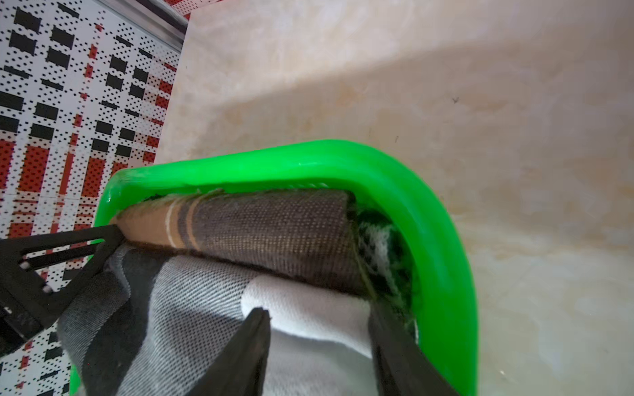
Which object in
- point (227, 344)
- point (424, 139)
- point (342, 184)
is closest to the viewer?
point (227, 344)

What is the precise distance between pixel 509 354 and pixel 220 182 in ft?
0.694

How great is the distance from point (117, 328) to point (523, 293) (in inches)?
11.12

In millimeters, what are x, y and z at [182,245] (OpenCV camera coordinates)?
(-96, 31, 160)

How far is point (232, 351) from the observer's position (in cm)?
6.8

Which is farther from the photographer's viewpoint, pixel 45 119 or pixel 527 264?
pixel 45 119

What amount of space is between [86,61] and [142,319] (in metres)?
0.464

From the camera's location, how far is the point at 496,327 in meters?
0.143

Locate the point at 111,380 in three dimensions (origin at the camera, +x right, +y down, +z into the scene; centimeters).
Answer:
(-13.9, 11.5, 15.2)

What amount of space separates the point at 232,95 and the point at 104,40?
0.298m

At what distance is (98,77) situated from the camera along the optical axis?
0.401 m

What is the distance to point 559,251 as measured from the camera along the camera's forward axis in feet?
0.434

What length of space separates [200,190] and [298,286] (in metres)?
0.123

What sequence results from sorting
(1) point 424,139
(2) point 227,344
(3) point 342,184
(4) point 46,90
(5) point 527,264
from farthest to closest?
(4) point 46,90, (1) point 424,139, (5) point 527,264, (3) point 342,184, (2) point 227,344

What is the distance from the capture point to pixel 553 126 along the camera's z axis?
14.0 centimetres

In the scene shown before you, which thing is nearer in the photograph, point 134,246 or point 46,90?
point 134,246

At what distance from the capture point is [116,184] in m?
0.249

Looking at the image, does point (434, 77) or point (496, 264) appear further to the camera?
point (434, 77)

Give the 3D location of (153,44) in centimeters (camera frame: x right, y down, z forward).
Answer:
(-33.1, -28.9, 45.3)

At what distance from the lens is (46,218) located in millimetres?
388

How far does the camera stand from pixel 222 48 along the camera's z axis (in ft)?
1.154

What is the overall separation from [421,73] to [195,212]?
0.652 feet

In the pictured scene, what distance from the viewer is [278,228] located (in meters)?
0.115
